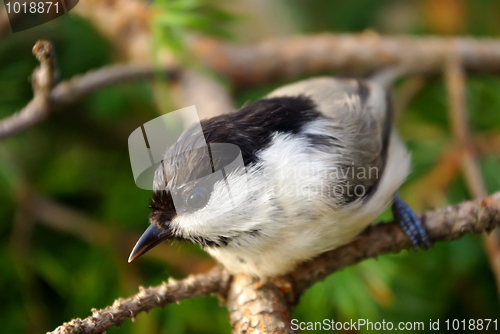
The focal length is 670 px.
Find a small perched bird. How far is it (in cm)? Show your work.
Location: (285, 179)
Endpoints: (132, 251), (399, 140)
Apparent size = sqrt((399 - 132)^2 + (251 - 140)^2) = 289 px
True size: about 7.5 cm
Distance = focal length * true size / apparent size = 670 * 7.5 / 289 = 17.4 cm
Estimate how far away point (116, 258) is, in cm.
22.4
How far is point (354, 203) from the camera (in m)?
0.179
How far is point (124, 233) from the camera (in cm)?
22.6
